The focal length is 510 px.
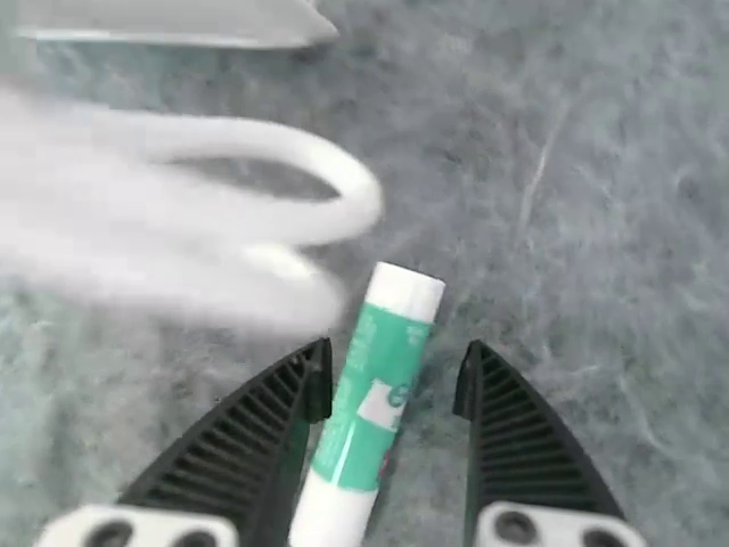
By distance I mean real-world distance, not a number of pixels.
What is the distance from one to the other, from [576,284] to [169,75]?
0.473 ft

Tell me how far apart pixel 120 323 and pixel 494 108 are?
0.438 feet

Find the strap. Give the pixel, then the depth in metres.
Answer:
(240, 194), 0.162 metres

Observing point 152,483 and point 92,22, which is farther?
point 92,22

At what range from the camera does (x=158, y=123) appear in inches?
6.66

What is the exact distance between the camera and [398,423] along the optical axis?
13.9 cm

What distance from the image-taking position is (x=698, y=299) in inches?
5.38

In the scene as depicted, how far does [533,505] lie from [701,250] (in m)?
0.094

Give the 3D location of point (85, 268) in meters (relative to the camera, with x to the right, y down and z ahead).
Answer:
(-0.094, -0.002, 0.168)

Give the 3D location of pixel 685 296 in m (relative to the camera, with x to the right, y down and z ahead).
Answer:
(0.083, 0.006, 0.137)

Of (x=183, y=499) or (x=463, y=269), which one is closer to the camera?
(x=183, y=499)

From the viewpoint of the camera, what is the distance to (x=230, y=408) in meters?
0.104

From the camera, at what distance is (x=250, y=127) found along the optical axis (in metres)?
0.163

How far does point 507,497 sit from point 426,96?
115 millimetres

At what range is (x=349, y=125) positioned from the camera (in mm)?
158

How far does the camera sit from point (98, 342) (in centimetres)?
16.5

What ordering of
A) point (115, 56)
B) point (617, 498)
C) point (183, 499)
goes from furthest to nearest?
point (115, 56), point (617, 498), point (183, 499)

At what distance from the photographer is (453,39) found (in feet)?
0.509

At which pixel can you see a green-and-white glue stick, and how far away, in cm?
[382, 389], 13.3 cm
